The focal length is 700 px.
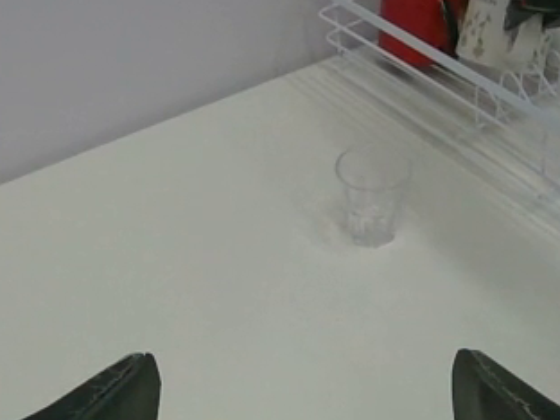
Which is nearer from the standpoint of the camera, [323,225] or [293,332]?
[293,332]

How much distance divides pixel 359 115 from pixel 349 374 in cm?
33.3

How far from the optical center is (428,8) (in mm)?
749

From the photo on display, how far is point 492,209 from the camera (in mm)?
641

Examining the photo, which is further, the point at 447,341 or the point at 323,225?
the point at 323,225

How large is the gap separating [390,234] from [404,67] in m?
0.262

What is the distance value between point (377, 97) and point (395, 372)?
366mm

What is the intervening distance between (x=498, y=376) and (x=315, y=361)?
414 mm

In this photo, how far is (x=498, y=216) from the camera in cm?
63.2

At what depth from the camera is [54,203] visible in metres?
0.679

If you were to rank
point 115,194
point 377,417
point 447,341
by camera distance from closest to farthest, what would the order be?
point 377,417 → point 447,341 → point 115,194

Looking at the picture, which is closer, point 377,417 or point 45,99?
point 377,417

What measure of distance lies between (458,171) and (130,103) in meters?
0.342

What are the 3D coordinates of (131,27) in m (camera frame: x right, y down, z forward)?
(-0.143, -0.175, 0.701)

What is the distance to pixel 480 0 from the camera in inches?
25.59

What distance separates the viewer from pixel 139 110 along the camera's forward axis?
0.754 metres

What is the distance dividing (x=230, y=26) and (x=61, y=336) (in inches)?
14.84

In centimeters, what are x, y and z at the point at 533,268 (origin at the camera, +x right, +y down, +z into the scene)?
(21.4, 4.9, 58.4)

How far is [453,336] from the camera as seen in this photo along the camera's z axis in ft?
1.754

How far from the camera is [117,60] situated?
71.0 cm

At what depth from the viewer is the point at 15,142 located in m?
0.698

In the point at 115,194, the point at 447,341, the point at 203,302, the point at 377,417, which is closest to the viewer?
the point at 377,417

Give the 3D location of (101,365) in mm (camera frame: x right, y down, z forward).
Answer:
(-138, 120, 535)
